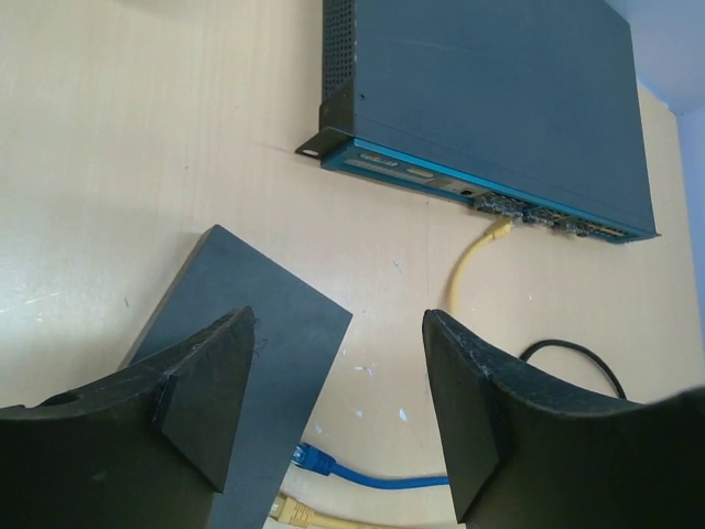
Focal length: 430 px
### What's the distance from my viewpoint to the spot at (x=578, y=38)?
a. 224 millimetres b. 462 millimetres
b. 462 millimetres

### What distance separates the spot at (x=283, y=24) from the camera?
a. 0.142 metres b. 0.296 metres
b. 0.296 metres

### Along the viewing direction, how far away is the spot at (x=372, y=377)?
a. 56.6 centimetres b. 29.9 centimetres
b. 29.9 centimetres

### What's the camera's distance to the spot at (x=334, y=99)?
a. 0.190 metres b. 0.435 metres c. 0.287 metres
c. 0.287 metres

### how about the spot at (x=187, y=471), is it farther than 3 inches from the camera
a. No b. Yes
b. Yes

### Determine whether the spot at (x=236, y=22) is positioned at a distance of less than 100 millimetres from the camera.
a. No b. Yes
a. No

